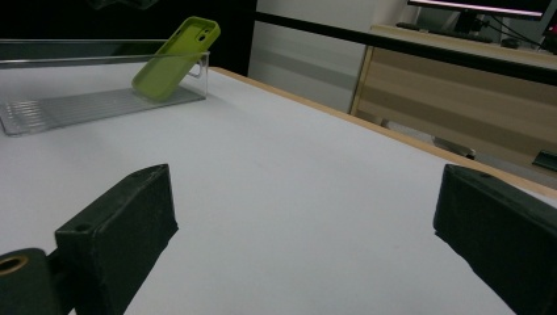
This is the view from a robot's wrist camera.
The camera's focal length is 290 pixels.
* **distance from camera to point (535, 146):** 44.2 inches.
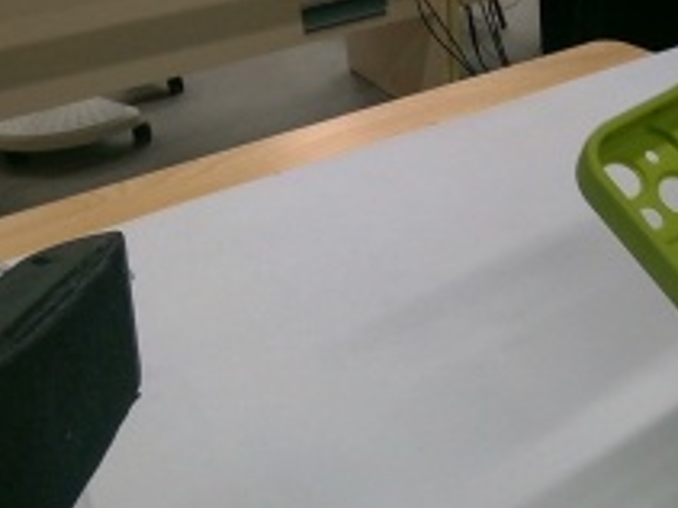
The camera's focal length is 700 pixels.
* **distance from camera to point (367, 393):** 12.1 inches.
